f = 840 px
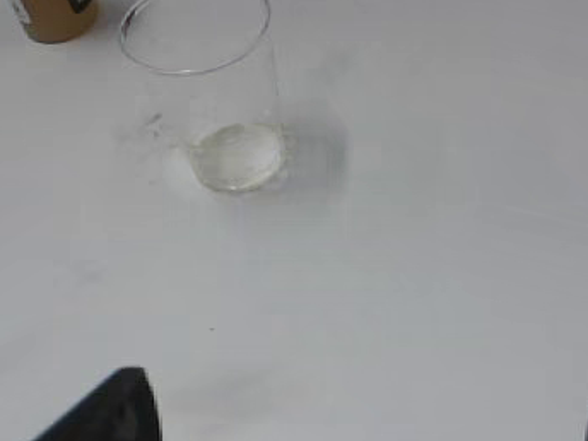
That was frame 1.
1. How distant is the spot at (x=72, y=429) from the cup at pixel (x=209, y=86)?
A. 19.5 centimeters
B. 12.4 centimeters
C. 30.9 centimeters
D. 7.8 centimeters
C.
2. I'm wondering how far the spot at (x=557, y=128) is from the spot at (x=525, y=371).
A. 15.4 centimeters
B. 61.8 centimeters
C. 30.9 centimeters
A.
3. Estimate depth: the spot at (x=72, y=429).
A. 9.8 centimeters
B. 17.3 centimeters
A.
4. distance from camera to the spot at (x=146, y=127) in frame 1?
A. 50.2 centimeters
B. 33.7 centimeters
A.
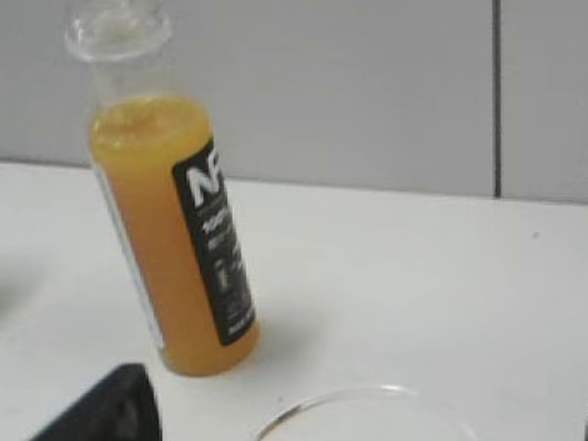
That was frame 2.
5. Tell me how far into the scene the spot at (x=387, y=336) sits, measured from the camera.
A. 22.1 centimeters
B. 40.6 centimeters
B.
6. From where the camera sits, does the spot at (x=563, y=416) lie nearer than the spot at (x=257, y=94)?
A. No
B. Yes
B.
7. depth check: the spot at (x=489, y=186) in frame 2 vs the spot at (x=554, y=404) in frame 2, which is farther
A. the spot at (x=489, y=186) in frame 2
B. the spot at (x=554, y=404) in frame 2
A.
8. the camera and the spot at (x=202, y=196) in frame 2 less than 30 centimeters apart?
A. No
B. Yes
A.
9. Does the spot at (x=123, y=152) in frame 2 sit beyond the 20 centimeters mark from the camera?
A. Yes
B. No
A.
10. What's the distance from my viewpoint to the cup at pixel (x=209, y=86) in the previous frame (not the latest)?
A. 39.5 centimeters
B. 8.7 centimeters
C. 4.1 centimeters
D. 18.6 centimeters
A.
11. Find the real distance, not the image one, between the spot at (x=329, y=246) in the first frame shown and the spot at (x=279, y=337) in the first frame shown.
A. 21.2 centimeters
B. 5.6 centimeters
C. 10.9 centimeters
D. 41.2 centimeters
B.
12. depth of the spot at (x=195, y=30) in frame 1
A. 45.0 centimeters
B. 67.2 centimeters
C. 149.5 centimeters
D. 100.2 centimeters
A.
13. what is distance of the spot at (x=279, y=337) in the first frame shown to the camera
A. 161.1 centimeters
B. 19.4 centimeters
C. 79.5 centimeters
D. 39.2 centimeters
D.
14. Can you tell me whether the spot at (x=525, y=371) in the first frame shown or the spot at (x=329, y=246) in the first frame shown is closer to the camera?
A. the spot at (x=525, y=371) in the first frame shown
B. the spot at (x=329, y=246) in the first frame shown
A.
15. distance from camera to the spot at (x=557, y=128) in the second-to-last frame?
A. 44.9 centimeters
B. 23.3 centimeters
A.
